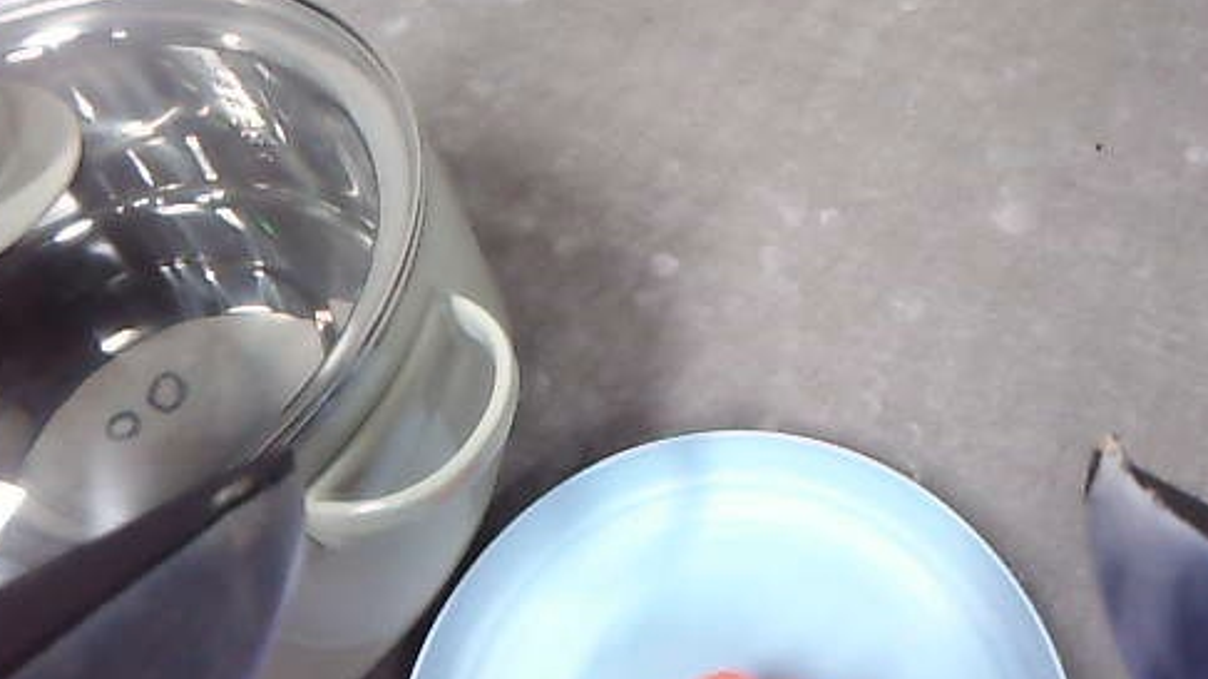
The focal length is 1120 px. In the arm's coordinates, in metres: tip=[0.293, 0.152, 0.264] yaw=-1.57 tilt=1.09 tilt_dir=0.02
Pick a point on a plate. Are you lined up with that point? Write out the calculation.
Plate: at (729, 593)
Where the gripper would land, going straight down: below the image
Gap right in the image ≈ 0.004 m
Gap up in the image ≈ 0.096 m
Image right, in the arm's axes = (cos(yaw), sin(yaw)) = (cos(-1.57), sin(-1.57)) = (0.001, -1.000)
Image up, in the arm's axes = (-sin(yaw), cos(yaw)) = (1.000, 0.001)
Move = gap right × image right + gap up × image up = 0.004 × (0.001, -1.000) + 0.096 × (1.000, 0.001) = (0.096, -0.004) m
Target = tip + move = (0.293, 0.152) + (0.096, -0.004) = (0.389, 0.148) m
Distance to move = √(0.096² + (-0.004)²) = 0.096 m
Lined up (within 0.02 m)? 0.096 ≥ 0.02, so no
